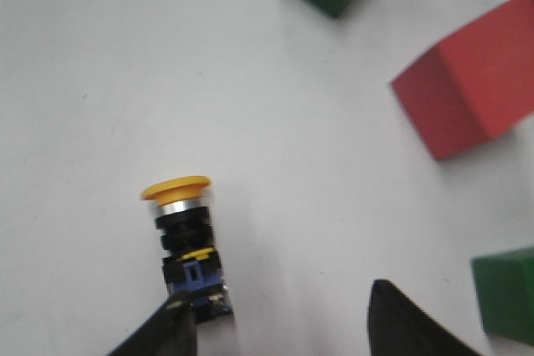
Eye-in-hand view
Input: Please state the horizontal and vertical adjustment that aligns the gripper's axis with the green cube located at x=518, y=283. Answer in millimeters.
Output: 128 millimeters to the right / 55 millimeters down
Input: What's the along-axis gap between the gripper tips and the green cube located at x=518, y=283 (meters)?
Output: 0.111 meters
